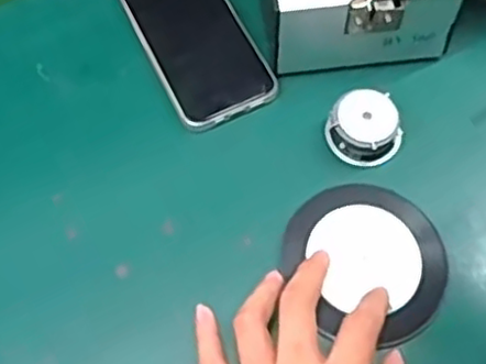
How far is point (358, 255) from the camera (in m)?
0.443
